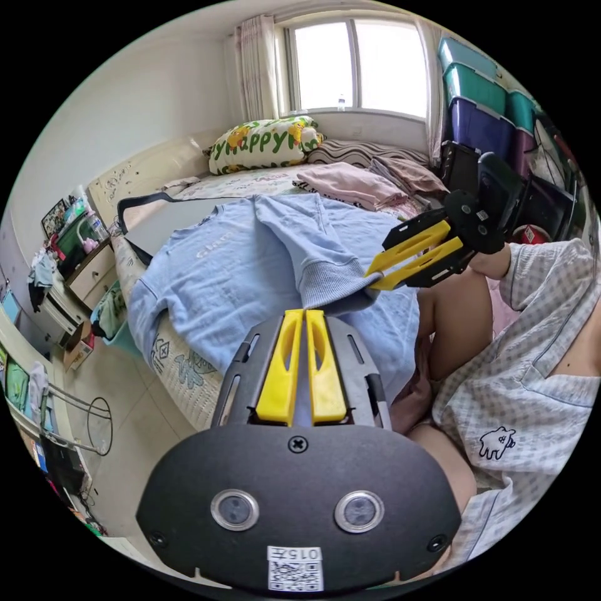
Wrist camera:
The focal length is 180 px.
depth of the spot at [454, 328] ... 35 centimetres
the spot at [246, 186] z distance from camera ... 83 centimetres
the spot at [238, 181] depth estimate ... 99 centimetres
estimated depth of the spot at [171, 323] ... 28 centimetres
the spot at [396, 357] observed depth ... 20 centimetres
